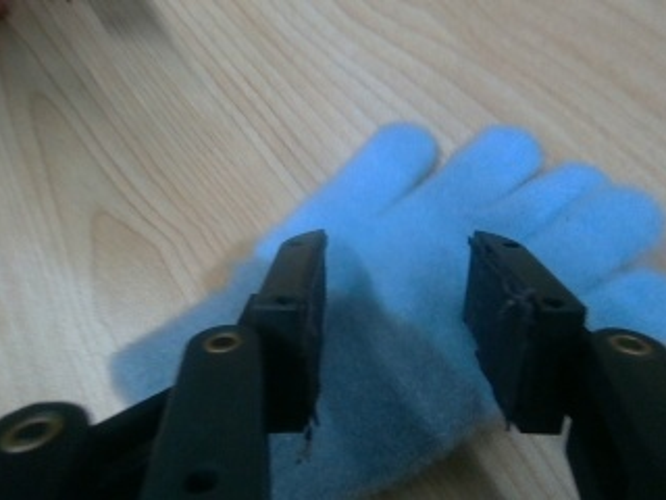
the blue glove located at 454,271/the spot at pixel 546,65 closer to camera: the blue glove located at 454,271
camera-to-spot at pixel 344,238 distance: 4.2 inches
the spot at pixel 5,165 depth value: 6.0 inches
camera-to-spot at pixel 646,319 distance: 3.5 inches
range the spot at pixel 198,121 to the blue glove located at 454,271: 3.9 inches
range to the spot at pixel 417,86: 5.8 inches
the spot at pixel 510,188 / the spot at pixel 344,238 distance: 1.7 inches
